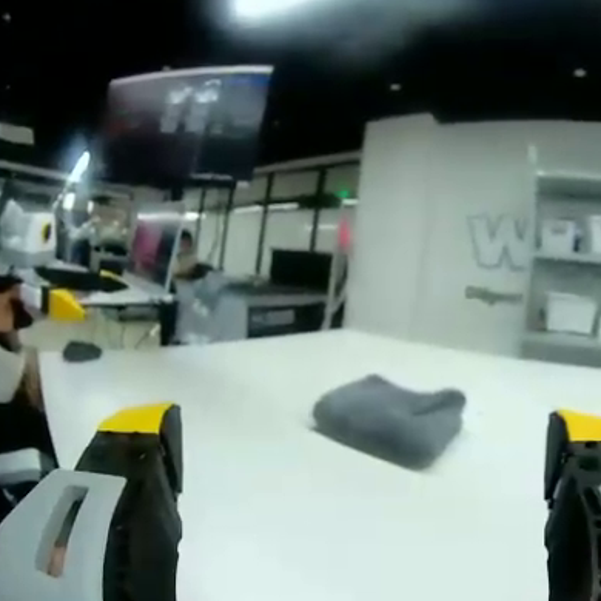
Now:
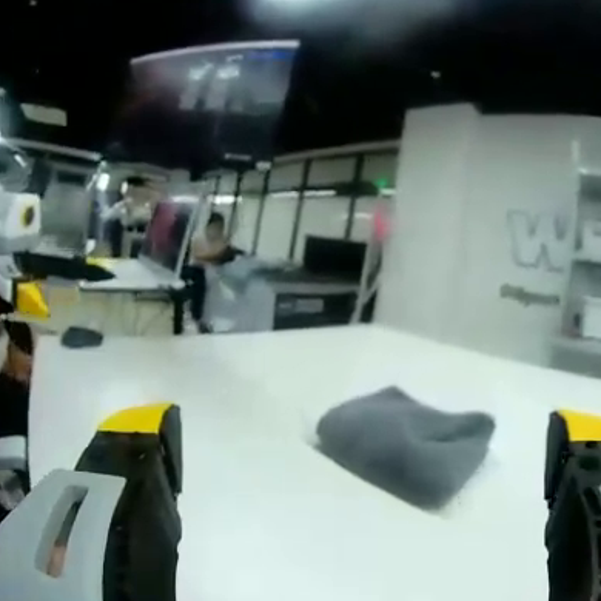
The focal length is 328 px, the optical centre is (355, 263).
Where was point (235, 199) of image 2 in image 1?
[198, 216]
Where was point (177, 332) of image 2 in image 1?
[166, 344]
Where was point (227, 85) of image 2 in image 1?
[206, 109]
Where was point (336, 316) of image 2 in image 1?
[307, 326]
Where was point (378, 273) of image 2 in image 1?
[345, 282]
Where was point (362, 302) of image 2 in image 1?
[332, 311]
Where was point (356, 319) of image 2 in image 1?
[327, 327]
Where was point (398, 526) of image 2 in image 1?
[394, 484]
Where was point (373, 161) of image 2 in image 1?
[335, 173]
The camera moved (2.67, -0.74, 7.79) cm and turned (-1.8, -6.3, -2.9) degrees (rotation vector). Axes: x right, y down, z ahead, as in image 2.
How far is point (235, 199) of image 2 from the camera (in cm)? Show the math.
Same point in image 1: (198, 216)
Lens distortion: too large to triangulate
Depth by eye ≈ 582.2 cm
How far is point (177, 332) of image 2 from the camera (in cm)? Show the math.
Same point in image 1: (166, 344)
Lens distortion: too large to triangulate
Depth by eye ≈ 84.4 cm
